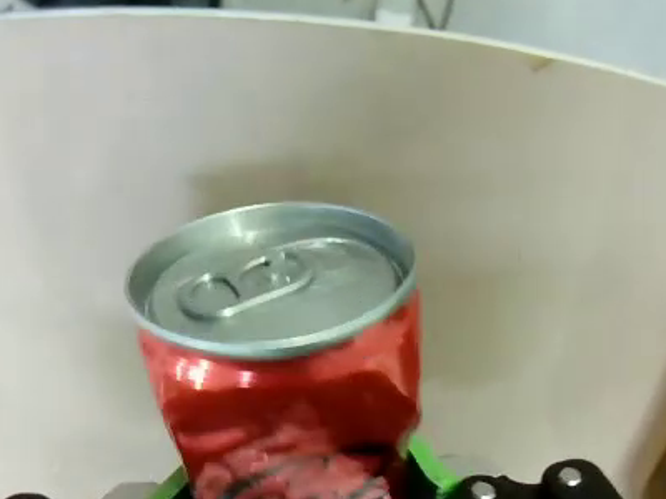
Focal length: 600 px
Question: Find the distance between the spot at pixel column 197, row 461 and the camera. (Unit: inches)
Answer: Approx. 4.2 inches.

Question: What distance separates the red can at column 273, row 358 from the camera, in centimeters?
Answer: Approx. 9.7 centimeters.

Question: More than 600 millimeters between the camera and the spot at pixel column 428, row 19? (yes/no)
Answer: Yes.

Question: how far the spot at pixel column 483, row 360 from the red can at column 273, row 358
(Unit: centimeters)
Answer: Approx. 8.6 centimeters.

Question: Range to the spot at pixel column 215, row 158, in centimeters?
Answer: Approx. 13.2 centimeters.

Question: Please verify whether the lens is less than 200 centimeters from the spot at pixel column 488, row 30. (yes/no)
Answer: Yes.

